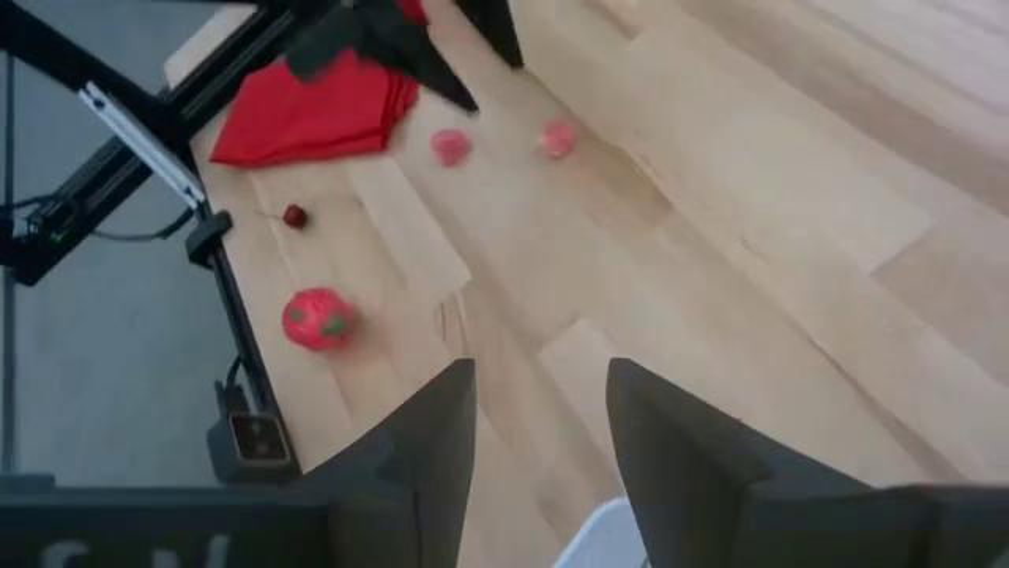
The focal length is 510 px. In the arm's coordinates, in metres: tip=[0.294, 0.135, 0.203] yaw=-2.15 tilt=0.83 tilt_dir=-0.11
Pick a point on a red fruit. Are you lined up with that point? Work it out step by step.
Red fruit: at (317, 310)
Spot straight below the gripper: (690, 441)
Error right in the picture ~ -0.245 m
Error up in the picture ~ 0.098 m
Picture right, in the arm's axes = (cos(yaw), sin(yaw)) = (cos(-2.15), sin(-2.15)) = (-0.547, -0.837)
Picture up, in the arm's axes = (-sin(yaw), cos(yaw)) = (0.837, -0.547)
Move = error right * picture right + error up * picture up = -0.245 * (-0.547, -0.837) + 0.098 * (0.837, -0.547) = (0.216, 0.151) m
Target = tip + move = (0.294, 0.135) + (0.216, 0.151) = (0.510, 0.286) m
Length of the move = sqrt(0.216**2 + 0.151**2) = 0.264 m
Lined up (within 0.02 m)? 0.264 >= 0.02, so no
